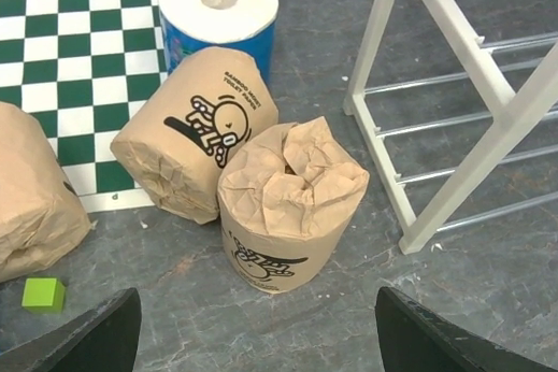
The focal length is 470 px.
(1) If a horizontal line swept down the image from its top edge, which would it touch first, the labelled tan roll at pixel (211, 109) or the small green block at pixel (43, 291)?
Solution: the labelled tan roll
(2) If the image is rotated 180 degrees, which side of the small green block at pixel (43, 291) does the labelled tan roll end up on: left or right?
Solution: left
(3) If you subtract the horizontal image position of the labelled tan roll from that of the small green block at pixel (43, 291), measured from the left edge, is the result positive?
Solution: no
